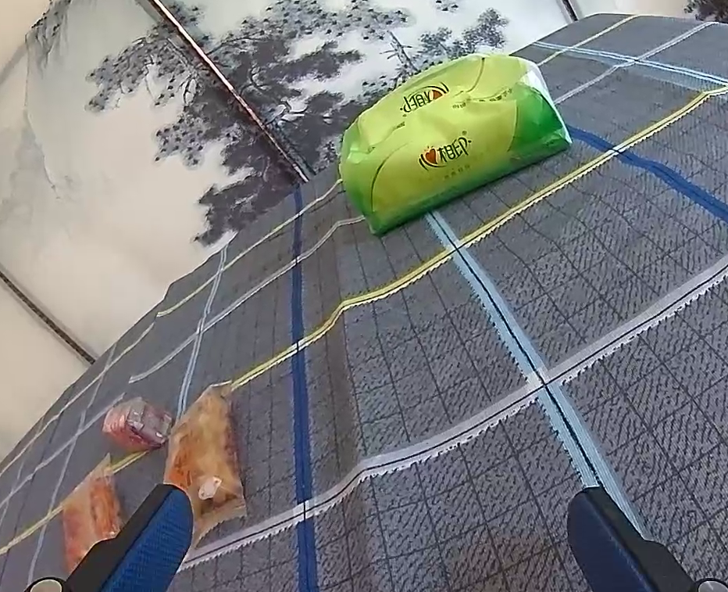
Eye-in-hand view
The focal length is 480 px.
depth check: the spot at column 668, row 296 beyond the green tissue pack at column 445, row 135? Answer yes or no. No
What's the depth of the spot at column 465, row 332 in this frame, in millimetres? ~194 mm
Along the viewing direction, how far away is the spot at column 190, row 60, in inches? ~21.8 in
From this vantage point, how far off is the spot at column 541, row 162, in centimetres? ~25.9 cm
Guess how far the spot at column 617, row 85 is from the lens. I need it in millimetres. ~281 mm
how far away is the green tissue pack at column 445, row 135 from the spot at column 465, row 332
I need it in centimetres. ~12.5 cm
